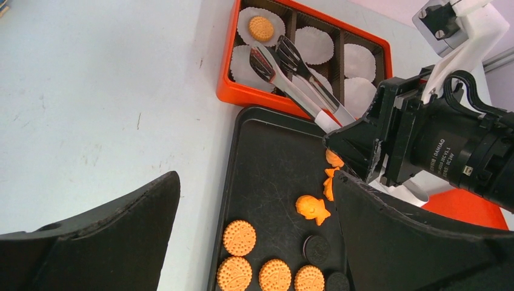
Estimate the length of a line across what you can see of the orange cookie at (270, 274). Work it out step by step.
Real size: about 4.7 cm
Endpoints: (259, 274), (291, 274)
Apparent size = 291 - 259 = 32 px
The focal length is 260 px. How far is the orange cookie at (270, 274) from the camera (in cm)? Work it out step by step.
Distance from the camera = focal length * real size / apparent size = 260 * 4.7 / 32 = 38.2 cm
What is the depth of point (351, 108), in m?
0.513
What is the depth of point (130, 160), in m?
0.351
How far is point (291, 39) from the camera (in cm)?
45.8
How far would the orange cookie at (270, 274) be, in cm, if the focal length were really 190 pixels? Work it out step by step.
Distance from the camera = focal length * real size / apparent size = 190 * 4.7 / 32 = 27.9 cm
